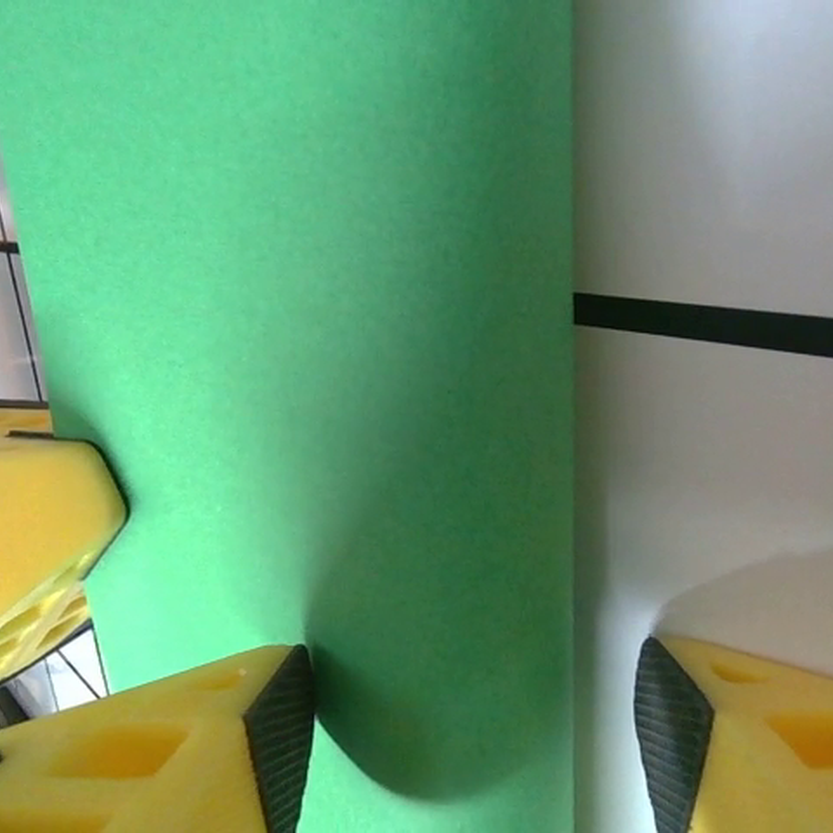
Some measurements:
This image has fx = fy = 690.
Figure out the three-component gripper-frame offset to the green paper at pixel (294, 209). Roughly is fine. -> The fingertips need to go 2 cm to the left, 6 cm up and 1 cm forward.
